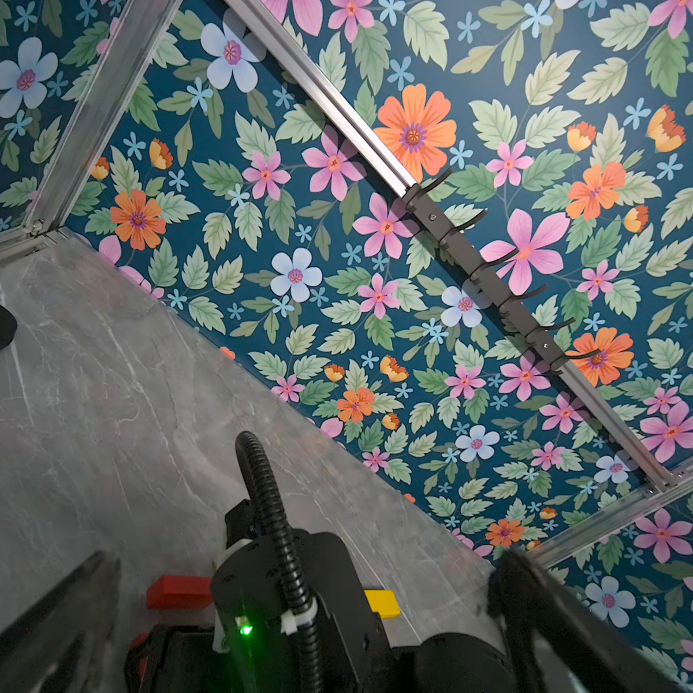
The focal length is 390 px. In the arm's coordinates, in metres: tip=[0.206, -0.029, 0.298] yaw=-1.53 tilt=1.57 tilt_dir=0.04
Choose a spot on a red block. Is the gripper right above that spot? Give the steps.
Red block: at (178, 590)
Going straight down, the gripper lands: below the picture
Gap right in the picture ≈ 0.076 m
Gap up in the picture ≈ 0.152 m
Picture right, in the arm's axes = (cos(yaw), sin(yaw)) = (cos(-1.53), sin(-1.53)) = (0.041, -0.999)
Picture up, in the arm's axes = (-sin(yaw), cos(yaw)) = (0.999, 0.041)
Move = gap right × picture right + gap up × picture up = 0.076 × (0.041, -0.999) + 0.152 × (0.999, 0.041) = (0.155, -0.070) m
New position = tip + move = (0.206, -0.029) + (0.155, -0.070) = (0.361, -0.099) m
Distance to move = √(0.155² + (-0.070)²) = 0.170 m
Lined up (within 0.02 m)? 0.170 ≥ 0.02, so no
